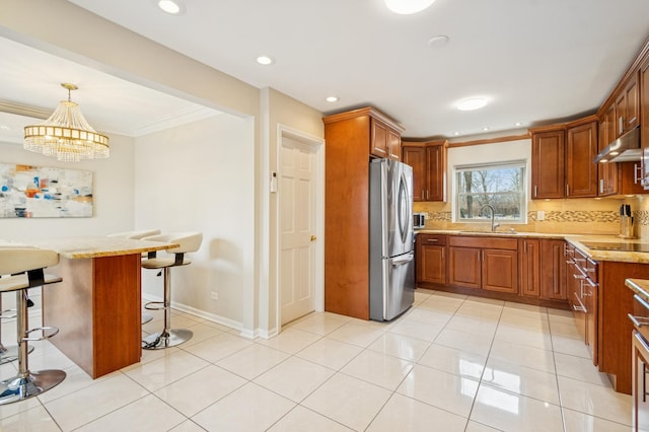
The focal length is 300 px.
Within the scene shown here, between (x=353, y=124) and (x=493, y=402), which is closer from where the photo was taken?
(x=493, y=402)

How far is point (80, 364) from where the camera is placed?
7.75ft

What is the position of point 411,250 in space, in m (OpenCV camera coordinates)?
(1.12, 0.45, 3.87)

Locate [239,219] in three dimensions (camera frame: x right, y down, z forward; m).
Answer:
(-0.90, 0.04, 3.19)

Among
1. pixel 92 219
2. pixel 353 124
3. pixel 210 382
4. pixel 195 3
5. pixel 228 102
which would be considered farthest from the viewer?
pixel 92 219

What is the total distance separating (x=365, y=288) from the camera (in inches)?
134

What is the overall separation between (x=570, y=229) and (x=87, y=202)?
6884mm

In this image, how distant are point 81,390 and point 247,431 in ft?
4.31

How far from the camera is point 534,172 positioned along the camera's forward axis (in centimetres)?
411

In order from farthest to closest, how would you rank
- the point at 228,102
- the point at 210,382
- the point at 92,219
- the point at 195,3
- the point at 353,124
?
the point at 92,219 → the point at 353,124 → the point at 228,102 → the point at 210,382 → the point at 195,3

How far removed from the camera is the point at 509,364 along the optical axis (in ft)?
8.02

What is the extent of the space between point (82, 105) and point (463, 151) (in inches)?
210

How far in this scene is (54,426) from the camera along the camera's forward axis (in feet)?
5.63

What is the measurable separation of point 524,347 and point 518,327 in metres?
0.55

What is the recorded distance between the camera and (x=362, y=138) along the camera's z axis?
134 inches

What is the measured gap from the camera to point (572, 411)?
1857 millimetres

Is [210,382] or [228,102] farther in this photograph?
[228,102]

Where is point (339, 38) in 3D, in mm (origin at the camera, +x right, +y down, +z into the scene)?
(105, -1276, 2143)

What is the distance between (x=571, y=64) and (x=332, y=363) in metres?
3.17

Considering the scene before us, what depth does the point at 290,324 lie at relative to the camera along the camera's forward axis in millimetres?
3340

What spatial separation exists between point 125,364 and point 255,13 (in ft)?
9.10

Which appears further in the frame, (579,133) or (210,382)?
(579,133)

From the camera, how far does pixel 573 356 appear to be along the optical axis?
2.57 meters
